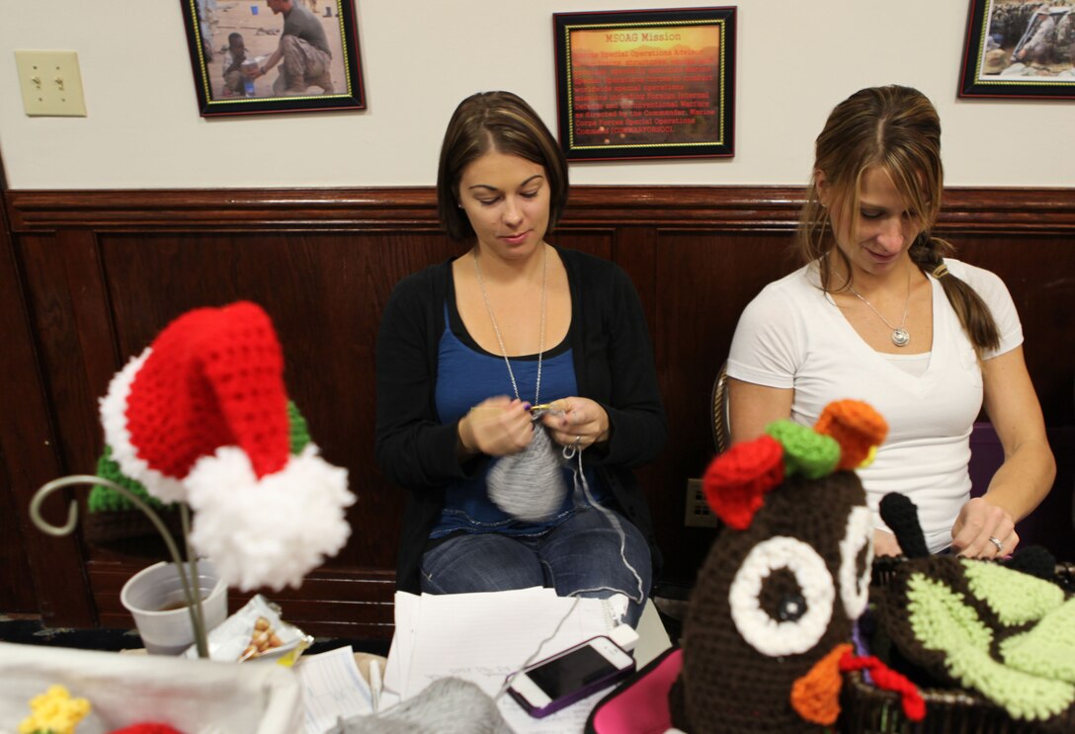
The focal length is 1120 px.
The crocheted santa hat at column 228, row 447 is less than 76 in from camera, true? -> Yes.
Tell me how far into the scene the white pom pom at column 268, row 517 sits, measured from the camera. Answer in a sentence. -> The distance from the camera to the white pom pom at column 268, row 517 is 28.9 in.
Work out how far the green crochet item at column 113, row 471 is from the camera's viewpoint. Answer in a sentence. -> The green crochet item at column 113, row 471 has a depth from the camera of 33.7 in.
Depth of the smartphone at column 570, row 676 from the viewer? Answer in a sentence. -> The smartphone at column 570, row 676 lies at roughly 41.1 in from the camera.
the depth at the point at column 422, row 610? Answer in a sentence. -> The camera sees the point at column 422, row 610 at a depth of 45.8 in.
